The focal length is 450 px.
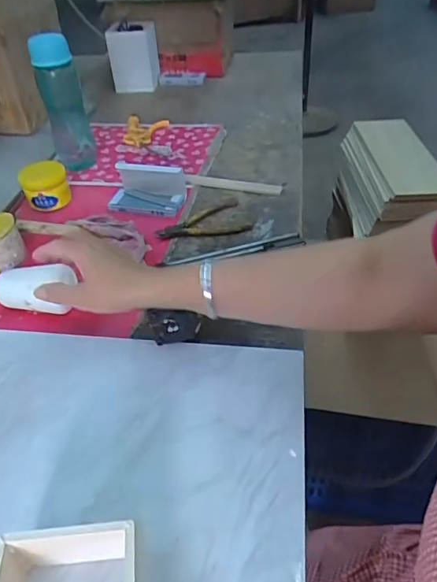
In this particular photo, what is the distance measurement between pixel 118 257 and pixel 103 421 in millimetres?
171

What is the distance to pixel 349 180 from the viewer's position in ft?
2.966

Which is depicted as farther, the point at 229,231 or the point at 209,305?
the point at 229,231

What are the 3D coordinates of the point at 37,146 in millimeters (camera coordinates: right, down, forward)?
(-377, -302, 949)

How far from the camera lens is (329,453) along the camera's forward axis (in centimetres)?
84.5

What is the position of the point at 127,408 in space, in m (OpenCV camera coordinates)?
(-0.095, 0.123, 0.476)

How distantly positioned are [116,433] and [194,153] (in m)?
0.650

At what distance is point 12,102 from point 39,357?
77.6cm

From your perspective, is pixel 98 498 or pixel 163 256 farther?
pixel 163 256

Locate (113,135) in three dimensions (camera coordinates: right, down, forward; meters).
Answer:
(-0.243, -0.360, 1.057)

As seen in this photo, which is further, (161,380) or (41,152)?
(41,152)

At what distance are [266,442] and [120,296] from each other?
0.668 feet

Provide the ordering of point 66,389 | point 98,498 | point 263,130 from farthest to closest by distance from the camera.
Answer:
1. point 263,130
2. point 66,389
3. point 98,498

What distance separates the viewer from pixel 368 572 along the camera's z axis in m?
0.412

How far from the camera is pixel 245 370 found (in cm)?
50.6

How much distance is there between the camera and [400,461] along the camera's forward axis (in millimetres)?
827

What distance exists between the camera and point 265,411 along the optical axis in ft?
1.537

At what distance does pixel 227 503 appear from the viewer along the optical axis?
0.399 m

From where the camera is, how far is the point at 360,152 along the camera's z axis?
37.60 inches

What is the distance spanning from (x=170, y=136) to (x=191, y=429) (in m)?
0.748

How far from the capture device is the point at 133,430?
0.458m

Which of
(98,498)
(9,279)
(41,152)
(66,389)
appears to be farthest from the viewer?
(41,152)

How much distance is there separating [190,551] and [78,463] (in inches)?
5.45
